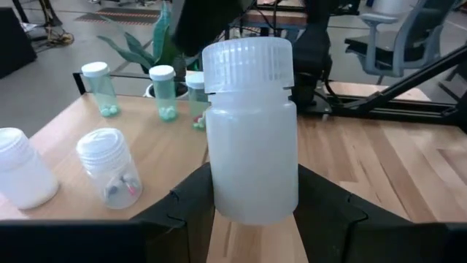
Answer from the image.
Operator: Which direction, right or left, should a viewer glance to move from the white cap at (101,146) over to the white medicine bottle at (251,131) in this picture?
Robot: right
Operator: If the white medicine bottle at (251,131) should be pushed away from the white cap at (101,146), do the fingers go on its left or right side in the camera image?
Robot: left
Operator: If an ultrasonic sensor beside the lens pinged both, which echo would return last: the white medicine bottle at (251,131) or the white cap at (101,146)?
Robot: the white cap
